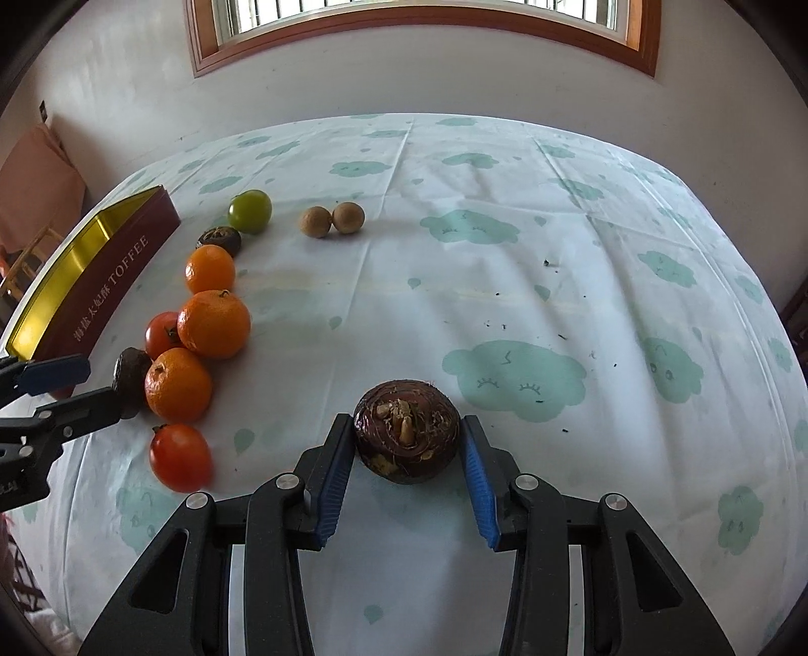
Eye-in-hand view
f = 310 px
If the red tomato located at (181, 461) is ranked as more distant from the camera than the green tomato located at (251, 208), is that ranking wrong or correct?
wrong
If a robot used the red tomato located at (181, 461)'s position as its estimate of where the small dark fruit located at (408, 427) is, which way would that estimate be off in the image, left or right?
left
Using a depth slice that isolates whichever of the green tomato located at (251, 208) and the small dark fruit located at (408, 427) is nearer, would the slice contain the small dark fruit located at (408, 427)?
yes
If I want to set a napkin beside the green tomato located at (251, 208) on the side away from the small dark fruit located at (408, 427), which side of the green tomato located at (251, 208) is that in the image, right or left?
left
